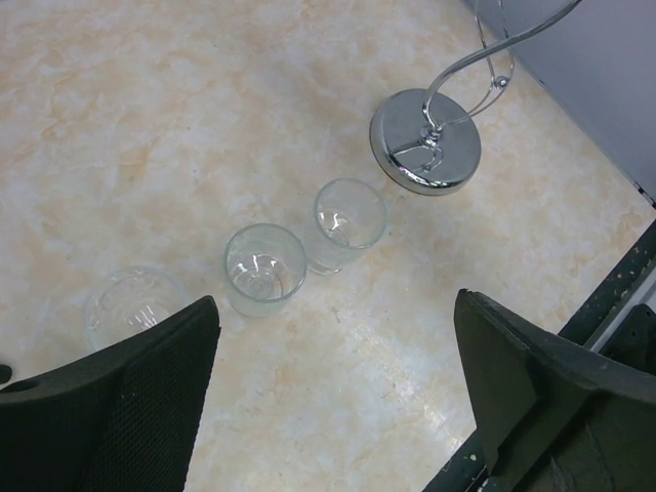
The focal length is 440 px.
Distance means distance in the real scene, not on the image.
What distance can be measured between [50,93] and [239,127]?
7.96 inches

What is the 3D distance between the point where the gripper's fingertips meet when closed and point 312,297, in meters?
0.33

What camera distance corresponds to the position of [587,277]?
559 millimetres

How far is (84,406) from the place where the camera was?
0.232 feet

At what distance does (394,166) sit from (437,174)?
55 millimetres

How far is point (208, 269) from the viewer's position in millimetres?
461

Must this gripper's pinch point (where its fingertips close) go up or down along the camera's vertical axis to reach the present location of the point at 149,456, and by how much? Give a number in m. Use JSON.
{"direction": "down", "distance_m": 0.025}

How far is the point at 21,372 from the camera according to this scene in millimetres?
397

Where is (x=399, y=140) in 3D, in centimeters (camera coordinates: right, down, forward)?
(8.8, -12.9, 54.1)

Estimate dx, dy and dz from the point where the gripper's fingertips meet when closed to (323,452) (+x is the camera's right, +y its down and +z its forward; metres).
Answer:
(-0.009, 0.181, 0.278)

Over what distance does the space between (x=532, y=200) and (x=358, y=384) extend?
33.9 cm

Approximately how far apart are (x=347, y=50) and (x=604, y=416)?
0.60 metres

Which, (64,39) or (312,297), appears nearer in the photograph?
(312,297)

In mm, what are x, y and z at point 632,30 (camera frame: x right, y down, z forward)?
(407, -288, 571)

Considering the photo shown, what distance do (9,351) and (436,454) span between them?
41.6 cm

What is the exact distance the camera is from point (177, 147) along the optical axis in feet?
1.63

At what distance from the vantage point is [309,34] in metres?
0.59

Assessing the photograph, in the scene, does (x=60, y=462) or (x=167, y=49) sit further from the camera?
(x=167, y=49)

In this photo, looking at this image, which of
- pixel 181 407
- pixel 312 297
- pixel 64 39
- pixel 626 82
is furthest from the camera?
pixel 626 82

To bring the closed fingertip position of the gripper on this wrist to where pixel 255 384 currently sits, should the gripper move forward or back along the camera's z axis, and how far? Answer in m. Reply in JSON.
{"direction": "forward", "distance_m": 0.286}

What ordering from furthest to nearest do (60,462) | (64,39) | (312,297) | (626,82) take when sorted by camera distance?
(626,82)
(64,39)
(312,297)
(60,462)

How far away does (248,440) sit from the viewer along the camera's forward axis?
418mm

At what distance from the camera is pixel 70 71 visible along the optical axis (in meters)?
0.50

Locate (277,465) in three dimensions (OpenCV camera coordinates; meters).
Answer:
(-0.047, 0.206, 0.416)

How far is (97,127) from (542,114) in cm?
58.7

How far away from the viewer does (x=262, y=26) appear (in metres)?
0.58
